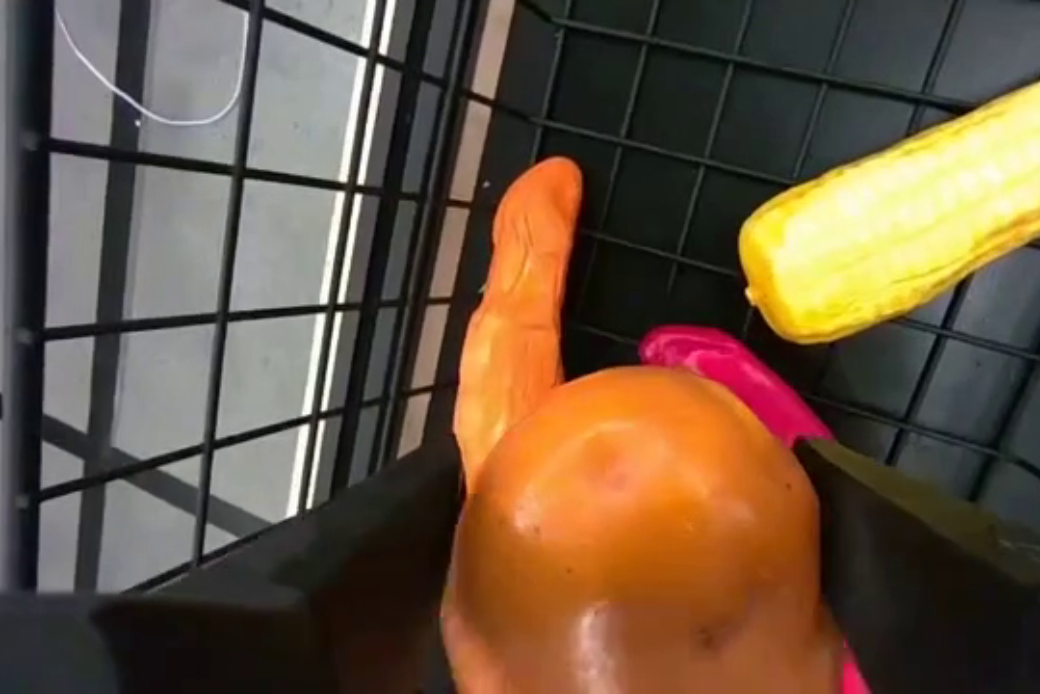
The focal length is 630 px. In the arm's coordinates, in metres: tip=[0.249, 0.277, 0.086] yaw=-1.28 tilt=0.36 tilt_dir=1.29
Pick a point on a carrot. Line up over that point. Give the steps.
Carrot: at (519, 297)
Going straight down, the gripper lands at: (629, 461)
Gap right in the image ≈ -0.043 m
Gap up in the image ≈ 0.024 m
Image right, in the arm's axes = (cos(yaw), sin(yaw)) = (cos(-1.28), sin(-1.28)) = (0.287, -0.958)
Image up, in the arm's axes = (-sin(yaw), cos(yaw)) = (0.958, 0.287)
Move = gap right × image right + gap up × image up = -0.043 × (0.287, -0.958) + 0.024 × (0.958, 0.287) = (0.011, 0.048) m
Target = tip + move = (0.249, 0.277) + (0.011, 0.048) = (0.260, 0.325) m
Length of the move = √(0.011² + 0.048²) = 0.049 m
Lined up to begin with (within 0.02 m)? 0.049 ≥ 0.02, so no
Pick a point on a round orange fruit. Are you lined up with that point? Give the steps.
Round orange fruit: at (642, 531)
Going straight down, the gripper lands at: (629, 461)
Gap right in the image ≈ 0.008 m
Gap up in the image ≈ 0.002 m
Image right, in the arm's axes = (cos(yaw), sin(yaw)) = (cos(-1.28), sin(-1.28)) = (0.287, -0.958)
Image up, in the arm's axes = (-sin(yaw), cos(yaw)) = (0.958, 0.287)
Move = gap right × image right + gap up × image up = 0.008 × (0.287, -0.958) + 0.002 × (0.958, 0.287) = (0.004, -0.007) m
Target = tip + move = (0.249, 0.277) + (0.004, -0.007) = (0.253, 0.270) m
Length of the move = √(0.004² + (-0.007)²) = 0.008 m
Lined up (within 0.02 m)? 0.008 < 0.02, so yes
